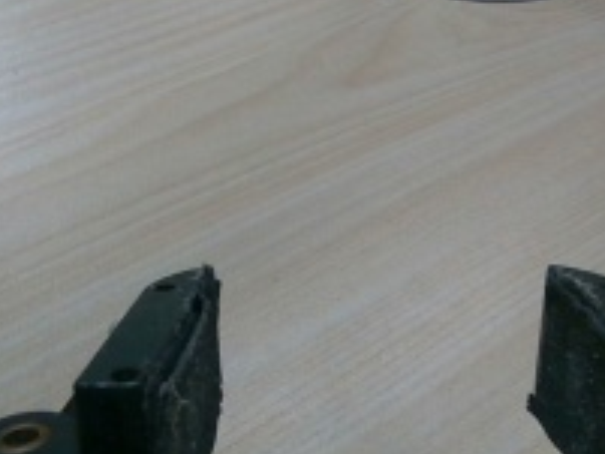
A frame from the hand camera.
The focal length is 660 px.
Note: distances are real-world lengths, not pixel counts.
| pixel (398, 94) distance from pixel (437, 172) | 0.039 m |
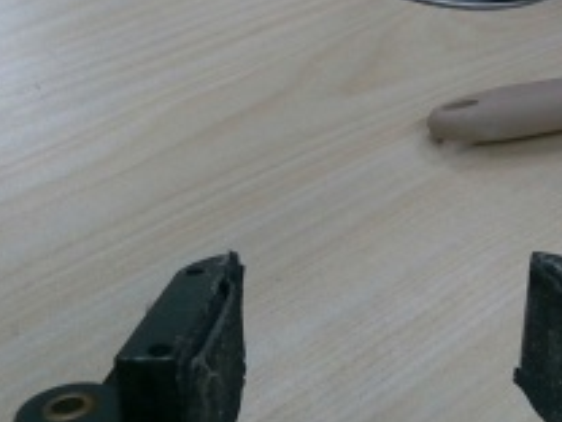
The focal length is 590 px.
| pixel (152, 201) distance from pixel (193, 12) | 0.105 m |
